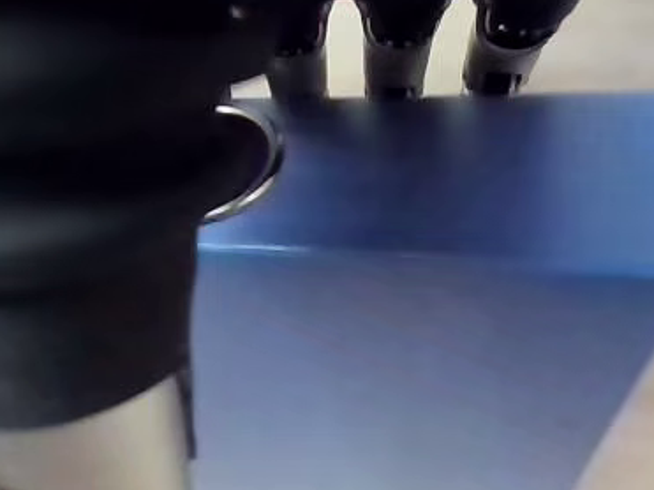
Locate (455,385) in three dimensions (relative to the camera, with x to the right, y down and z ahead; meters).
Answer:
(0.031, 0.034, 0.129)

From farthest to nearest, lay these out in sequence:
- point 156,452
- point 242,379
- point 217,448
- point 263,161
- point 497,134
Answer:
1. point 217,448
2. point 242,379
3. point 497,134
4. point 263,161
5. point 156,452

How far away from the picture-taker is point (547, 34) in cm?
10.9

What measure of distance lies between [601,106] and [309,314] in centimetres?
7.5

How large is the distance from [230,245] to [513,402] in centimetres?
7.9

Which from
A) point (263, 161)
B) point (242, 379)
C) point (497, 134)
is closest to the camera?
point (263, 161)

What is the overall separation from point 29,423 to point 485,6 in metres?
0.097

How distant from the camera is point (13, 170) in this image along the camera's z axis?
49 millimetres

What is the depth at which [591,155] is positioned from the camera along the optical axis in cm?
10.7

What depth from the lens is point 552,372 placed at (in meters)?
0.114

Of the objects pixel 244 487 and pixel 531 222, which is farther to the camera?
pixel 244 487

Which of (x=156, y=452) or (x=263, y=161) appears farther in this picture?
(x=263, y=161)

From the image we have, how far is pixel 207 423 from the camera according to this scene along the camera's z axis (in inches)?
6.58

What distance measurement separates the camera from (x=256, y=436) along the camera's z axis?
0.555 ft

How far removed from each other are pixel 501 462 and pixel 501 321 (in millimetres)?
69

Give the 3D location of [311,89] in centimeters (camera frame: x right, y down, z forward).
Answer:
(-0.4, -3.8, 13.9)

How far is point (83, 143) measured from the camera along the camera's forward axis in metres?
0.050

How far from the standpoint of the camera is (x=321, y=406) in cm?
14.9

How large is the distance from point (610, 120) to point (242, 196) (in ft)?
0.249

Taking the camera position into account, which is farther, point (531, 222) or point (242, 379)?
point (242, 379)

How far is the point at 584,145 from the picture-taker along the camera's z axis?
10.9 cm

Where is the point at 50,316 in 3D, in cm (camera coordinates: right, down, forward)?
(-2.8, 0.7, 5.5)

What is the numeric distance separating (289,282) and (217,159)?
0.051 m
